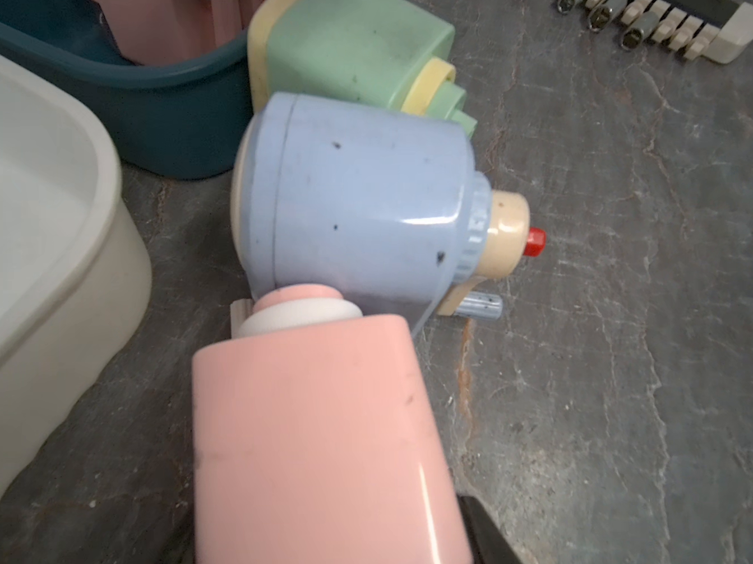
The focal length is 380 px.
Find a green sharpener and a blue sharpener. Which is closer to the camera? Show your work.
Green sharpener: at (357, 48), depth ≈ 12.5 cm
Blue sharpener: at (357, 199), depth ≈ 9.2 cm
Compare the depths: 9.2 < 12.5
Closer: blue sharpener
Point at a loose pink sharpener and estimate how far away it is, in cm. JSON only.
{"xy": [324, 451], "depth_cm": 6.6}
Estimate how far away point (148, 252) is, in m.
0.180
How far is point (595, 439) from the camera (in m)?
0.157
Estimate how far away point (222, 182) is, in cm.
19.9
